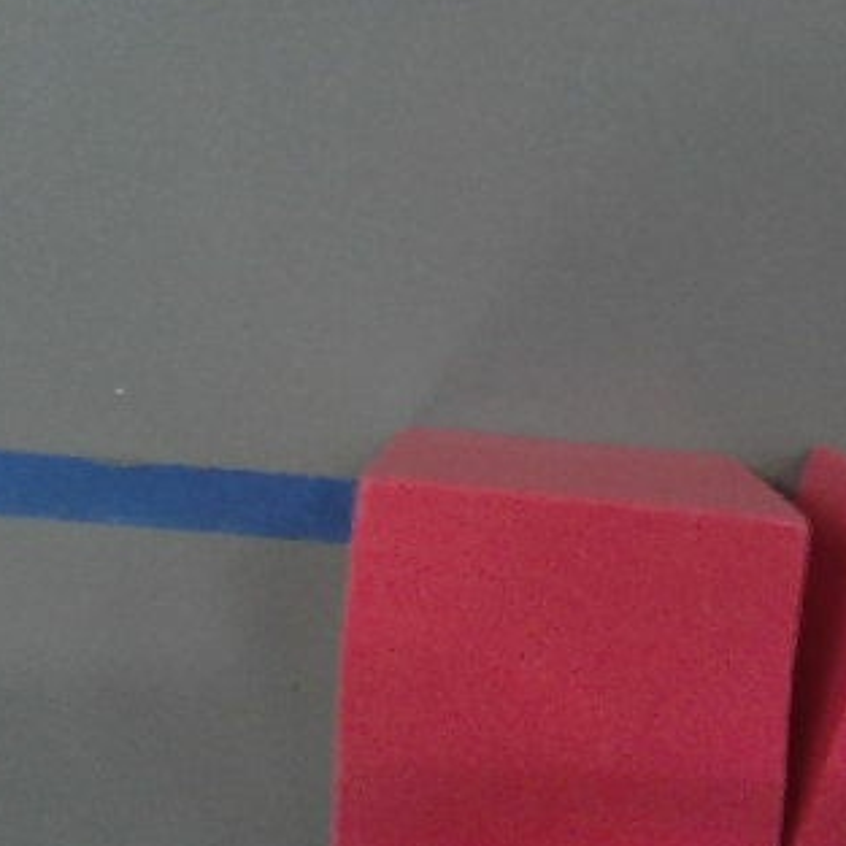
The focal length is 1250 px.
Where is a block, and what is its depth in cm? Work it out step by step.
Pixel: (574, 612)
Edge pixels: (343, 668), (788, 709)
Size in pixels = sqrt((788 - 343)^2 + (709 - 668)^2) = 447 px
True size: about 5.0 cm
Distance from the camera = focal length * true size / size in pixels = 1250 * 5.0 / 447 = 14.0 cm
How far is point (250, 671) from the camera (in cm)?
19.3
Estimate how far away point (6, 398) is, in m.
0.190
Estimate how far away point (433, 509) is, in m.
0.139
